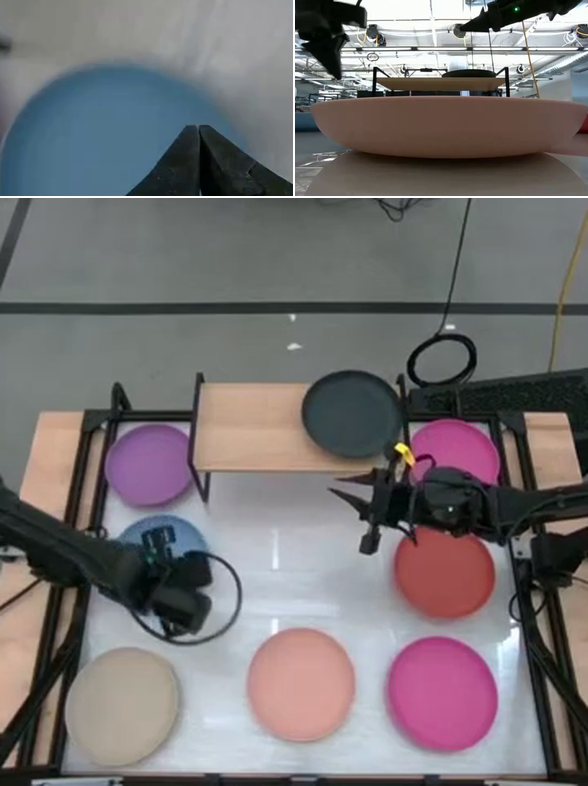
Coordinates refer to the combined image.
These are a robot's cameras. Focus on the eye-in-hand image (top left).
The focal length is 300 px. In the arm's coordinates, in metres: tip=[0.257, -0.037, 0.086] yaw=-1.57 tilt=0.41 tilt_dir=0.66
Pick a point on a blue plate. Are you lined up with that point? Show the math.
Blue plate: pixel (99, 134)
Spot straight below the gripper: (225, 110)
Offset right in the image ≈ -0.094 m
Offset up in the image ≈ -0.021 m
Image right, in the arm's axes = (cos(yaw), sin(yaw)) = (cos(-1.57), sin(-1.57)) = (0.001, -1.000)
Image up, in the arm's axes = (-sin(yaw), cos(yaw)) = (1.000, 0.001)
Move = offset right · image right + offset up · image up = -0.094 · (0.001, -1.000) + (-0.021) · (1.000, 0.001) = (-0.021, 0.094) m
Goal = tip + move = (0.257, -0.037) + (-0.021, 0.094) = (0.236, 0.057) m
Distance to move = √((-0.021)² + 0.094²) = 0.096 m
Lined up (within 0.02 m)? 0.096 ≥ 0.02, so no
